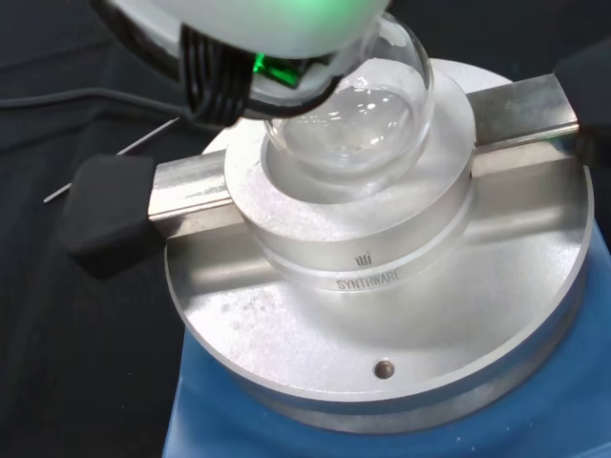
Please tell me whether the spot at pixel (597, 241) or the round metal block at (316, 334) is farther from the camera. The spot at pixel (597, 241)
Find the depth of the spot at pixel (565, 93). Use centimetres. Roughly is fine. 17 cm
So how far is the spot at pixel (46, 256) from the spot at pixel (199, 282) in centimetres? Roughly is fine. 20 cm
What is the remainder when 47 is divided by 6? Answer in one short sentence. The remainder is 5.
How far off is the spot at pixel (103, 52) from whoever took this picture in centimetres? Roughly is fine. 47 cm
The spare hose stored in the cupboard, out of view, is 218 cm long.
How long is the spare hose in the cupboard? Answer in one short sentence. The spare hose is 218 cm long.
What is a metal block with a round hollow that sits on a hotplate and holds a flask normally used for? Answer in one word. Heating
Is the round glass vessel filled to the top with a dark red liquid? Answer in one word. No
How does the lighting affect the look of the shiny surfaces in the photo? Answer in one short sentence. Bright light leaves reflections and highlights on the metal and glass.
